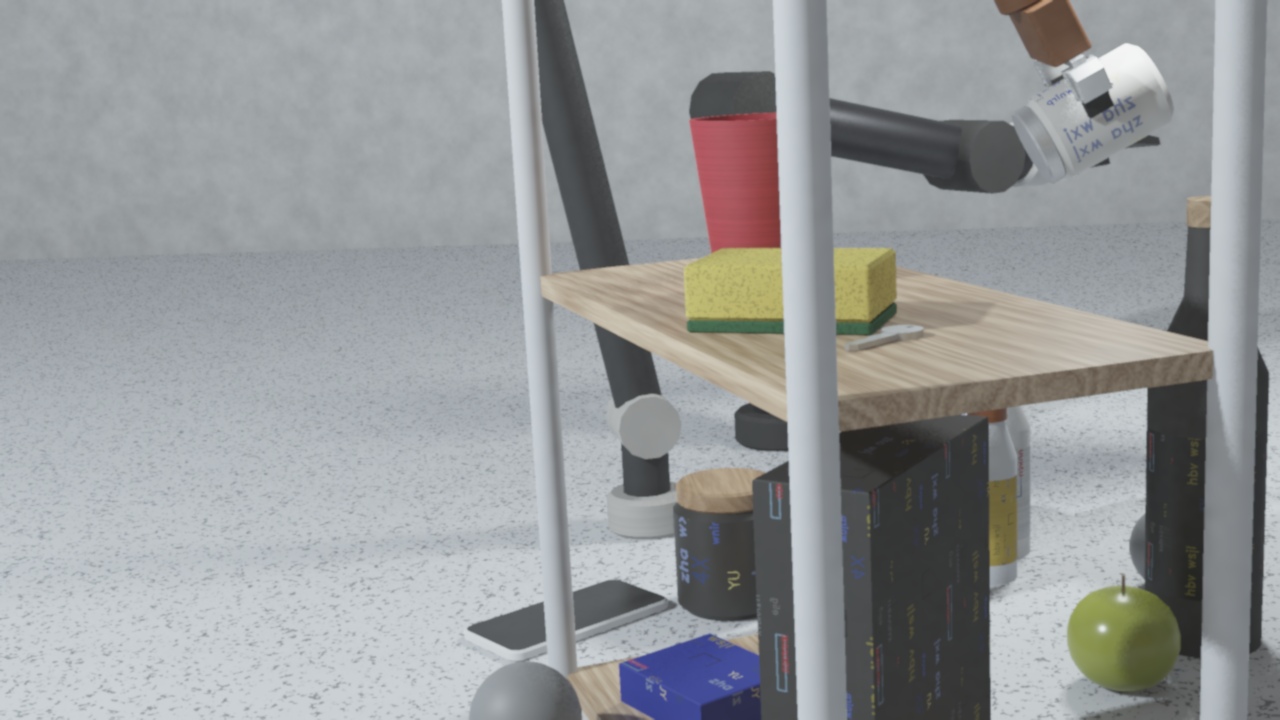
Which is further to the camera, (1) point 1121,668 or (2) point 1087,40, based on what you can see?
(2) point 1087,40

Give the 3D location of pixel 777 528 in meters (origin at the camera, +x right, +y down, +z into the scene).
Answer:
(0.065, 0.080, 0.720)

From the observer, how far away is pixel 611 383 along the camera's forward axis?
4.296 feet

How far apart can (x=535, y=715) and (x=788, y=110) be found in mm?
442

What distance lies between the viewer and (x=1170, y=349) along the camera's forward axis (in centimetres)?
64.5

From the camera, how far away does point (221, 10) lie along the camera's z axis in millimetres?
3440

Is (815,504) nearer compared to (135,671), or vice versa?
(815,504)

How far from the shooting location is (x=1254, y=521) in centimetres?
99.5

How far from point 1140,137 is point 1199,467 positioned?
456 mm

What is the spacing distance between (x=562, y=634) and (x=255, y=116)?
271.1 centimetres

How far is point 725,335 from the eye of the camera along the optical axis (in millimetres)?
730

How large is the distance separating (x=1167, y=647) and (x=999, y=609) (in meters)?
0.185

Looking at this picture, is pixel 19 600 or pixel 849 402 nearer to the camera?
pixel 849 402

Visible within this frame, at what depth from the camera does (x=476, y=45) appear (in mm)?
3359

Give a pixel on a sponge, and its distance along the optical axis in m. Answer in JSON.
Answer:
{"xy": [756, 291], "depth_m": 0.724}

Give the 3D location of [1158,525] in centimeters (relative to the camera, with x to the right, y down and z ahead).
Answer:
(34.5, 11.0, 101.5)

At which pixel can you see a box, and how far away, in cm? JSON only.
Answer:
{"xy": [694, 681], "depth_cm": 92.3}

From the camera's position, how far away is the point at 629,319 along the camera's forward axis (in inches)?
31.13

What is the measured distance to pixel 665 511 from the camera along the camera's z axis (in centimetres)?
131.1
